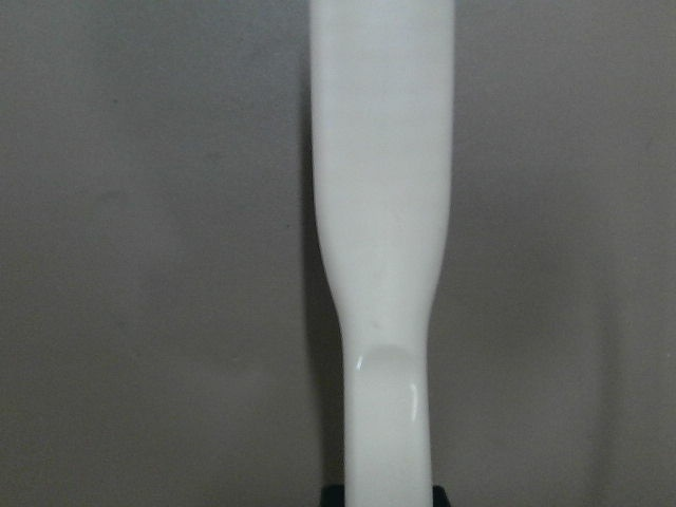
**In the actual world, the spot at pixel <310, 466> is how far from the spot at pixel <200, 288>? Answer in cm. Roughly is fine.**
Looks like 10 cm.

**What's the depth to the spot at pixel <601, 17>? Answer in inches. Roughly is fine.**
9 in.

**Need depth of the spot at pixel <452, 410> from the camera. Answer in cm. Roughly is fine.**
Roughly 23 cm.

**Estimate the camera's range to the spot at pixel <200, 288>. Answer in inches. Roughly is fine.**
9 in, roughly.

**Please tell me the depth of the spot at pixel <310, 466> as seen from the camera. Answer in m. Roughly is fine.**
Around 0.23 m.

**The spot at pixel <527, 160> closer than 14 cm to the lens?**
No

